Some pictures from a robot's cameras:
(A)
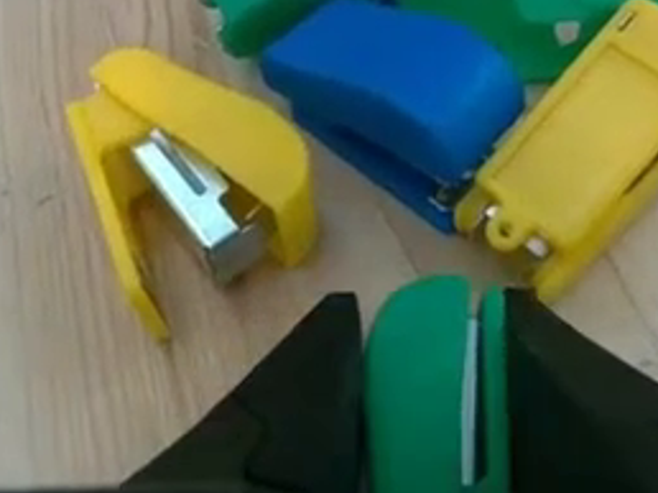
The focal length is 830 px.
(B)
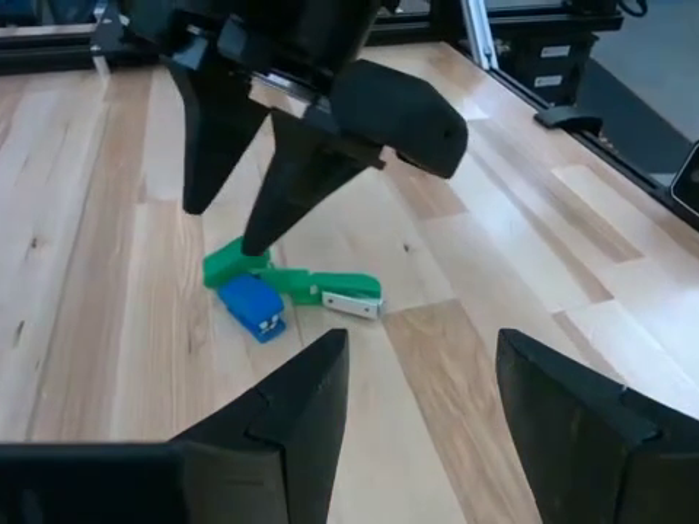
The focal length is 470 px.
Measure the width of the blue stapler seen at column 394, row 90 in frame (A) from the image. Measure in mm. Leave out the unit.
25
